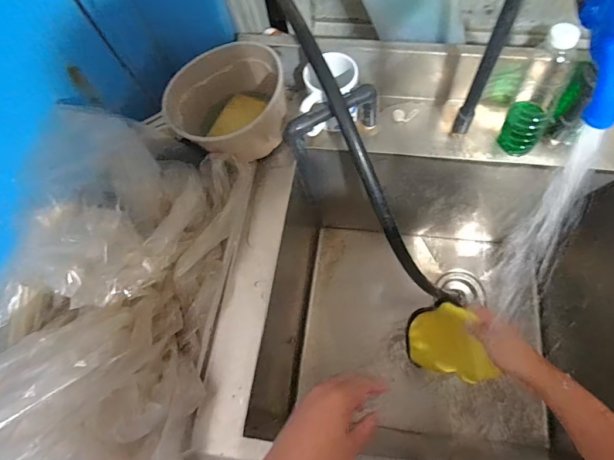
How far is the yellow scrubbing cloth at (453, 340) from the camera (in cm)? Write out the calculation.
Edges: (408, 356), (489, 357)
Real size ≈ 13.4 cm
Size in the image = √((489 − 408)² + (357 − 356)²) = 81 px
Focal length ≈ 390 px
Depth = focal length × real size / size in the image = 390 × 13.4 / 81 = 64.5 cm
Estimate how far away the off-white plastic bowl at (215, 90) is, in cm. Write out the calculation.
Edges: (161, 101), (286, 101)
Real size ≈ 19.4 cm
Size in the image = 286 − 161 = 125 px
Depth = focal length × real size / size in the image = 390 × 19.4 / 125 = 60.5 cm
